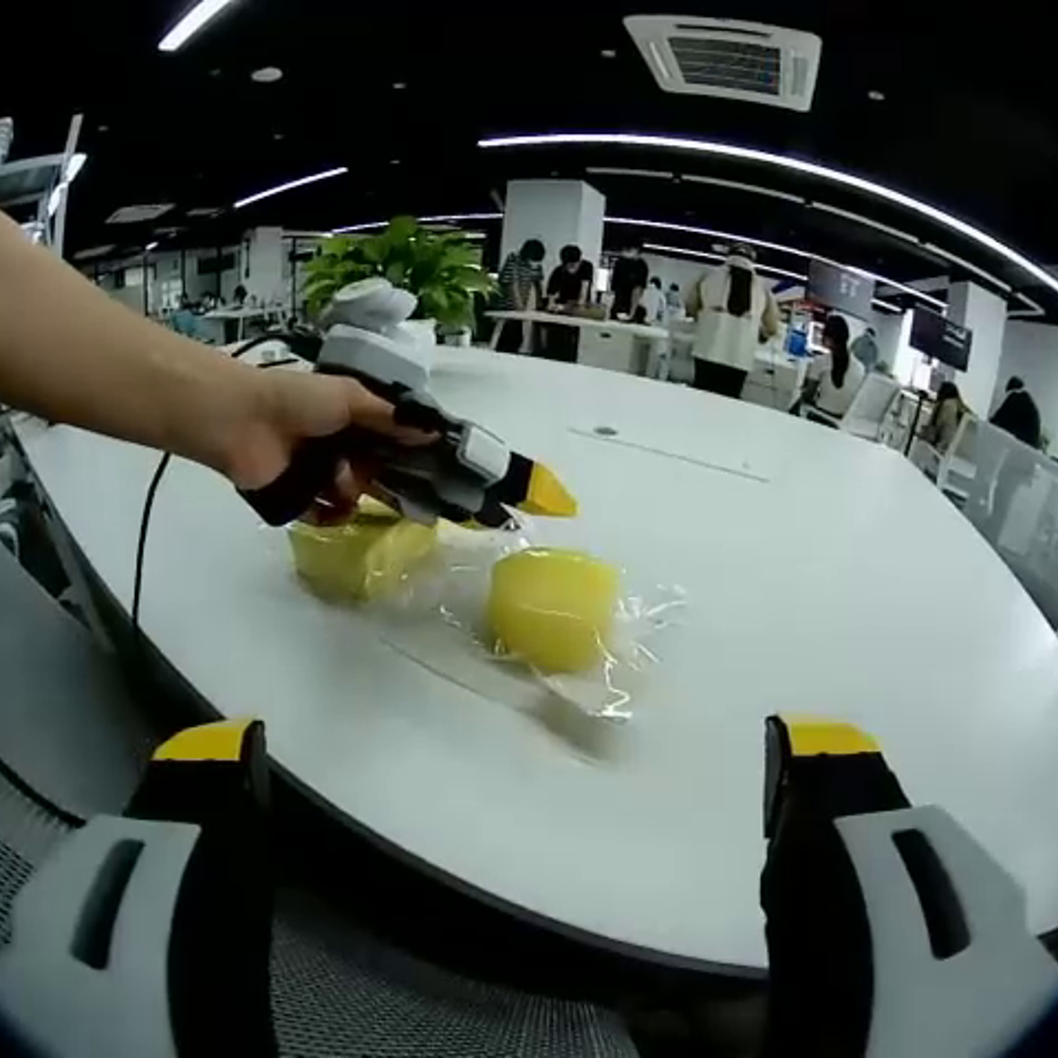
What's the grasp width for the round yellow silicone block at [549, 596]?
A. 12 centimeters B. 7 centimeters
B
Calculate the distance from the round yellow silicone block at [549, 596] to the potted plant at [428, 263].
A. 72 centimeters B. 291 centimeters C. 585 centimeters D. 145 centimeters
A
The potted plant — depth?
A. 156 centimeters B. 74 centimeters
B
